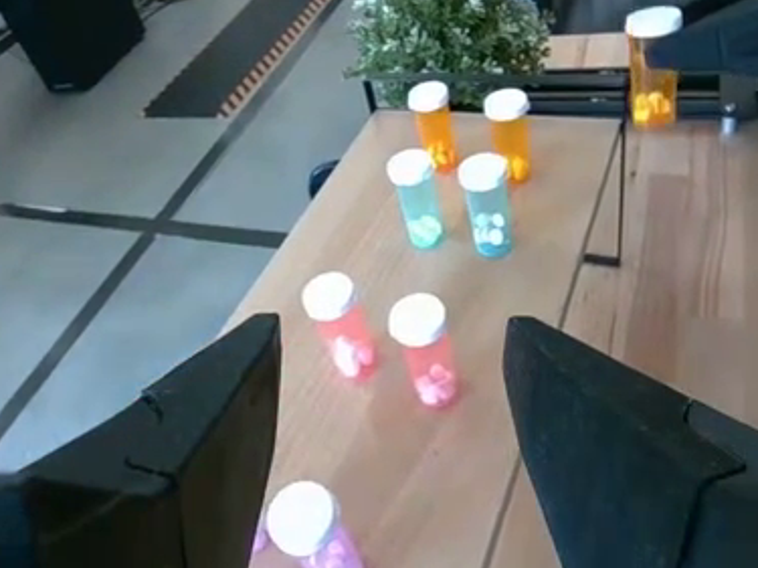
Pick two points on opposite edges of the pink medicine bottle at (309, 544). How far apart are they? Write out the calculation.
Physical size ≈ 2.5 cm
Edge pixels: (288, 554), (345, 528)
Apparent size = √((345 − 288)² + (554 − 528)²) = 63 px
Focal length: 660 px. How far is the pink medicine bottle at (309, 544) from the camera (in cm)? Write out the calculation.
Depth = focal length × physical size ÷ apparent size = 660 × 2.5 ÷ 63 = 26.2 cm
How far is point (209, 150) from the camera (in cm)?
255.4
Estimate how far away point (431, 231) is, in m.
0.42
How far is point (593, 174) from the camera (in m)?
0.43
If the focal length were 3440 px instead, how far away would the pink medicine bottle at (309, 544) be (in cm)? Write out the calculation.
Depth = focal length × physical size ÷ apparent size = 3440 × 2.5 ÷ 63 = 136.5 cm
